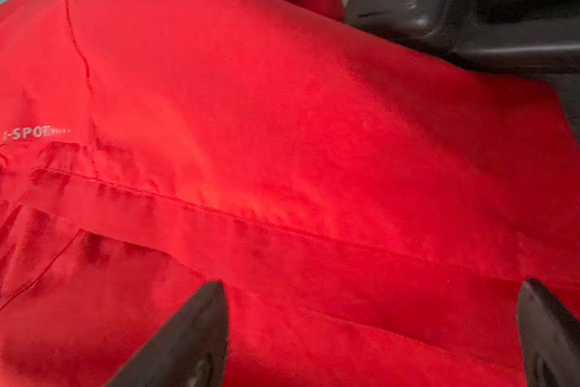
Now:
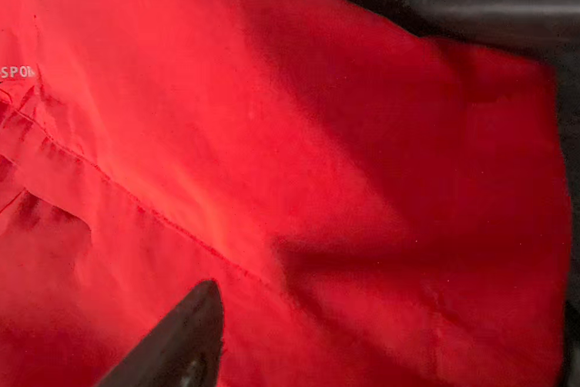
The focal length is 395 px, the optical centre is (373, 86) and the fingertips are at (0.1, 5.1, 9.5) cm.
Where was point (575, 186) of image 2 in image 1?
out of view
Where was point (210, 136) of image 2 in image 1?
[330, 151]
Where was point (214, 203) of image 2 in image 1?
[339, 199]
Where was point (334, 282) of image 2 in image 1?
[439, 233]
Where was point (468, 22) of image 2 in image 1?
[507, 58]
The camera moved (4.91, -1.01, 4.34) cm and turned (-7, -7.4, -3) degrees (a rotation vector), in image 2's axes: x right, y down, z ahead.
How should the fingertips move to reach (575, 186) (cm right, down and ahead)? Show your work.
Match in image 1: out of view, so can't triangulate
Depth by eye ≈ 10.9 cm
Right of the camera ≈ 5.6 cm
Down from the camera ≈ 2.6 cm
Offset = (right, down, depth) - fingertips = (5.6, 2.6, 10.9) - (0.1, 5.1, 9.5) = (5.5, -2.5, 1.4) cm
Would closing now pinch that exact spot? no
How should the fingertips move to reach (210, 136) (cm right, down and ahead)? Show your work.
Match in image 1: (330, 151)
Lens distortion: small
Without the rotation = (330, 151) rotated by (7, 7.4, 3) degrees = (379, 101)
Parallax in x = 379 - 210 = 169 px
Pixels from centre = 379 - 373 = 6 px
Depth = (focal length * move right - pixels from centre * move ahead) / parallax = (395 * 4.91 - 6 * 4.34) / 169 = (1939.45 - 26.04) / 169 = 1913.41 / 169 = 11.3 cm
Right of the camera = (x - centre x) * depth / focal length = (210 - 373) * 11.3 / 395 = -4.7 cm
Down from the camera = (y - centre y) * depth / focal length = (136 - 86) * 11.3 / 395 = 1.4 cm
Offset = (right, down, depth) - fingertips = (-4.7, 1.4, 11.3) - (0.1, 5.1, 9.5) = (-4.8, -3.7, 1.8) cm
Would closing now pinch that exact spot? no
